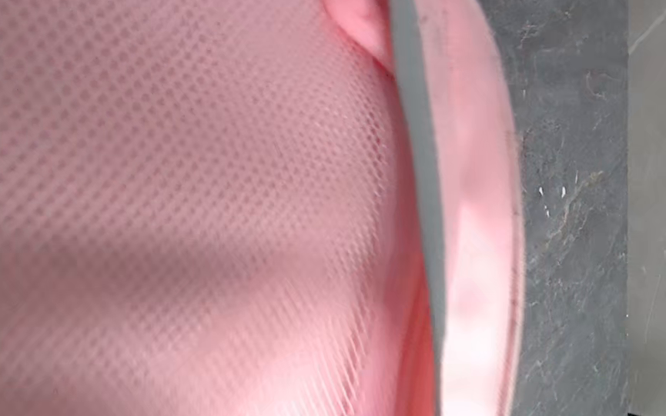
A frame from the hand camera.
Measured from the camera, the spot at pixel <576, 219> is 50.9 cm away.
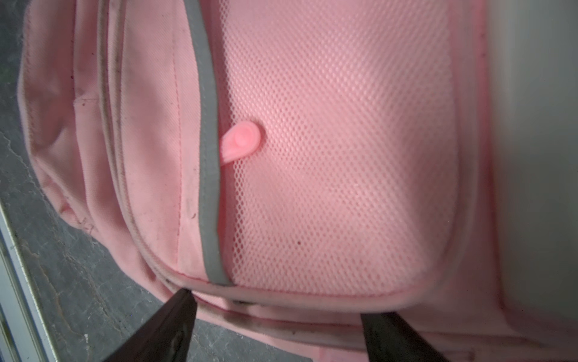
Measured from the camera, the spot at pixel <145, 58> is 10.3 cm away.
